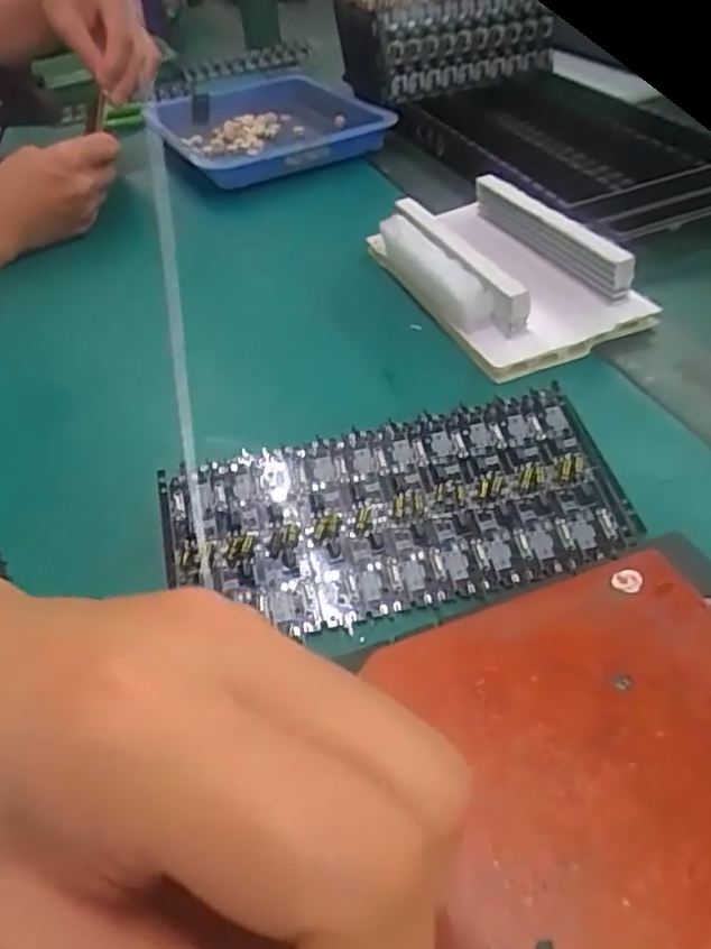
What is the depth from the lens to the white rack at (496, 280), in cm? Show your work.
Opposite edges: (403, 198), (563, 364)
Actual size parallel to the image plane ≈ 12.8 cm
Size in pixels = √((563 − 403)² + (364 − 198)²) = 231 px
Focal length ≈ 710 px
Depth = focal length × actual size / size in pixels = 710 × 12.8 / 231 = 39.3 cm
